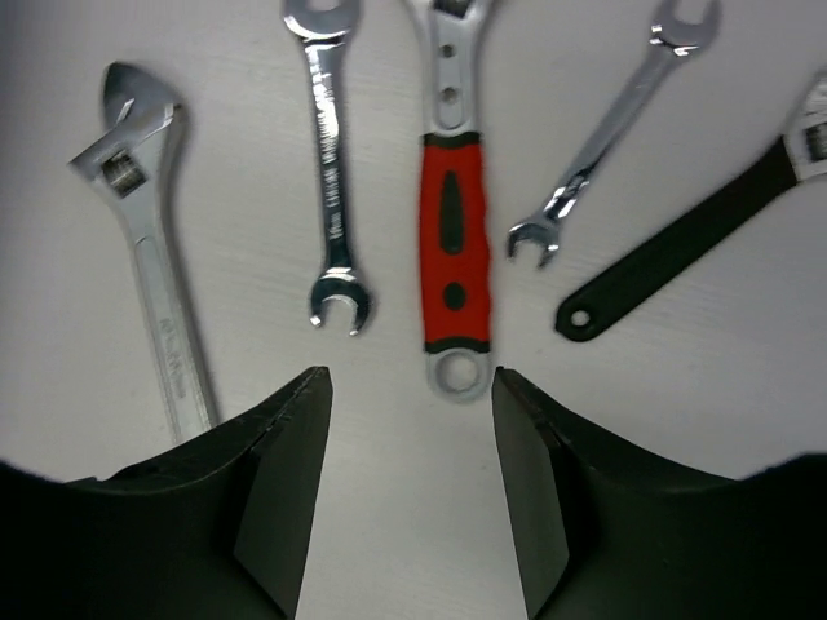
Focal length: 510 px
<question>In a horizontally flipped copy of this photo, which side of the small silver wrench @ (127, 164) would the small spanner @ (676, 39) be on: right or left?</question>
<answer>left</answer>
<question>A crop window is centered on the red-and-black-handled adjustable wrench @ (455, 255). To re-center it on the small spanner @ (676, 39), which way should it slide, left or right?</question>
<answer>right</answer>
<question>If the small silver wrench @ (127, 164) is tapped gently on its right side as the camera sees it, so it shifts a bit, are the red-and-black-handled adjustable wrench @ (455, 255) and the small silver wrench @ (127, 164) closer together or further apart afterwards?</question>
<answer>further apart</answer>
